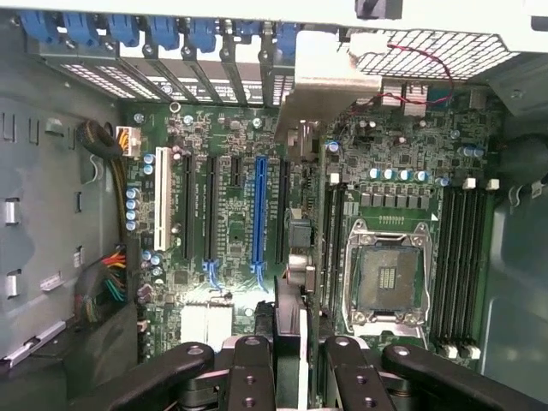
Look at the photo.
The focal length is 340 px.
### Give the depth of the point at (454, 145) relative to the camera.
~11.4 inches.

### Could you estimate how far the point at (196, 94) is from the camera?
~10.1 inches.

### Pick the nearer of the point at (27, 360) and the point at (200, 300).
The point at (27, 360).

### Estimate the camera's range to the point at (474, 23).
~5.4 inches.

